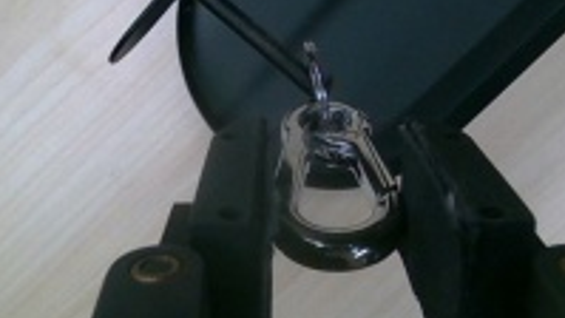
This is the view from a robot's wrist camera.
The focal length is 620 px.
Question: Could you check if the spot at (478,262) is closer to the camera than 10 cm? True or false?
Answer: True.

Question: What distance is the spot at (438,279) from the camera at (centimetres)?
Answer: I'd estimate 8.5 cm.

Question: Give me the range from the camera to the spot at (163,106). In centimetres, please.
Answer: That's 32.2 cm.

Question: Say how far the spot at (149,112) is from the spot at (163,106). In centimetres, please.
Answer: 0.8 cm or so.

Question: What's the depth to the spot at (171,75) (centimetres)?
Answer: Approximately 31.9 cm.

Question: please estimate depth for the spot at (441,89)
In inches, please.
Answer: Looks like 12.7 in.

